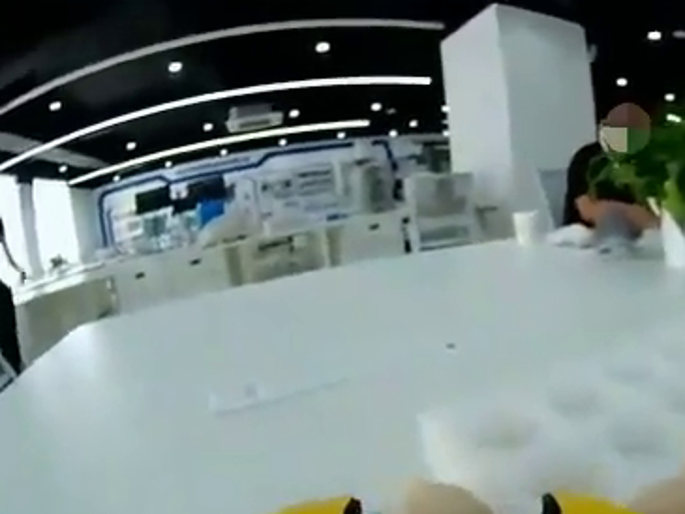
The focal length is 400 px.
### Between point [601, 287] and point [306, 177], what's the distance?
(1) 47.2 inches
(2) 102.9 inches
(3) 224.6 inches
(3) 224.6 inches

### Work out how far point [601, 287] is from the camera's viewpoint.
(1) 9.5 inches
(2) 13.4 inches
(3) 19.0 inches
(3) 19.0 inches

### In this picture, how far from the camera is point [306, 177]?
(1) 156.7 inches
(2) 235.2 inches
(2) 235.2 inches

### the depth at point [622, 447]?
(1) 12.5 inches
(2) 18.9 inches
(3) 5.5 inches
(4) 8.3 inches
(3) 5.5 inches

### From this vantage point, how far off is point [357, 244]?
(1) 107.1 inches
(2) 215.1 inches
(1) 107.1 inches

